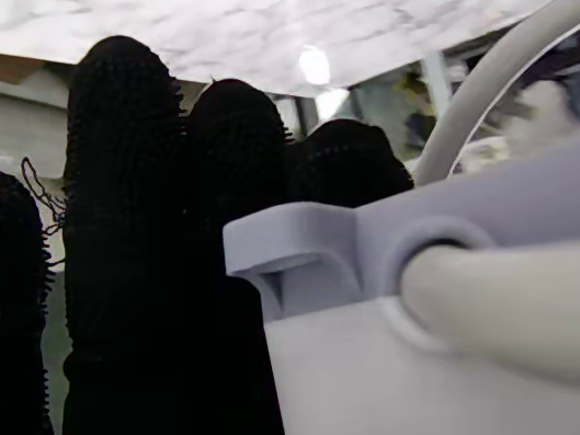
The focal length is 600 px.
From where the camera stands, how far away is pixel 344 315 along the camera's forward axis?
6.8 centimetres

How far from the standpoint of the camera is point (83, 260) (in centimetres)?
8.9

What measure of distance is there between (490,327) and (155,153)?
0.181 ft

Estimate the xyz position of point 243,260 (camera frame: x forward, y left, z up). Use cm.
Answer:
(6.9, 0.5, -0.5)

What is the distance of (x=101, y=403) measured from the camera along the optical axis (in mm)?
89

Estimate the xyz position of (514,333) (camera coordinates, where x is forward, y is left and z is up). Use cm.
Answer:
(5.7, -2.1, -1.1)

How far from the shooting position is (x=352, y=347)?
2.69 inches

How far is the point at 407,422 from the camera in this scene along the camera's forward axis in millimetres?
65

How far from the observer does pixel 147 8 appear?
46.7 cm

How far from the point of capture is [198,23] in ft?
1.713

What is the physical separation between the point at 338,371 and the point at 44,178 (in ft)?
2.869

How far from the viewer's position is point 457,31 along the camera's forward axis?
0.726 metres

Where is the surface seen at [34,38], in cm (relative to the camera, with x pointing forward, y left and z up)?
(47.3, 20.8, 14.6)

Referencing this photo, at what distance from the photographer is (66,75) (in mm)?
977
